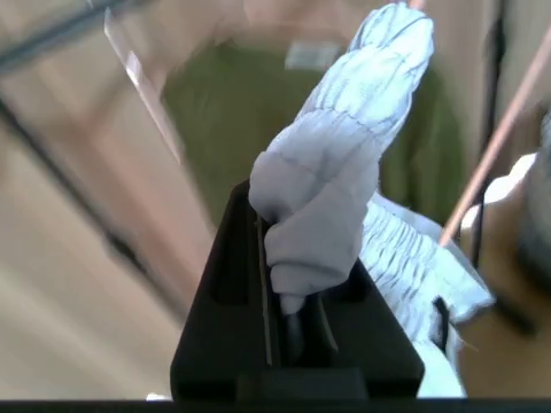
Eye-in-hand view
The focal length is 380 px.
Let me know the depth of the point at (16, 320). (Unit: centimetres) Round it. Approximately 76 centimetres
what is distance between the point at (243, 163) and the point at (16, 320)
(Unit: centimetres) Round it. Approximately 63 centimetres
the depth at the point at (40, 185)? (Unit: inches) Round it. Approximately 24 inches
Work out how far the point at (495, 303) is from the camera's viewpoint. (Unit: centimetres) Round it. Approximately 112 centimetres
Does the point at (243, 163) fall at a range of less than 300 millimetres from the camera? Nope
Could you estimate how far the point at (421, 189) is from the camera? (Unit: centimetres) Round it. Approximately 52 centimetres
